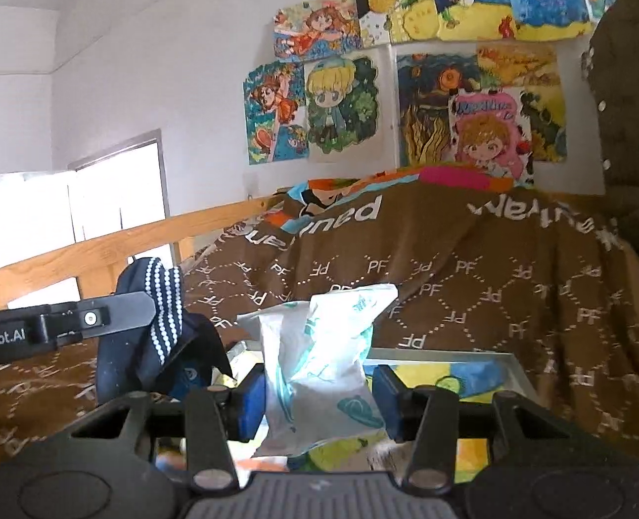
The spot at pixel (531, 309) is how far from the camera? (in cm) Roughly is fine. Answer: Roughly 47 centimetres
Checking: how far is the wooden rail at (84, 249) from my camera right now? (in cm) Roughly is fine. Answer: Roughly 55 centimetres
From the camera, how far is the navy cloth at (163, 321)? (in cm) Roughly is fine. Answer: Roughly 16 centimetres
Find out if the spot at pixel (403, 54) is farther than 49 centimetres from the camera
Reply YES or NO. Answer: YES
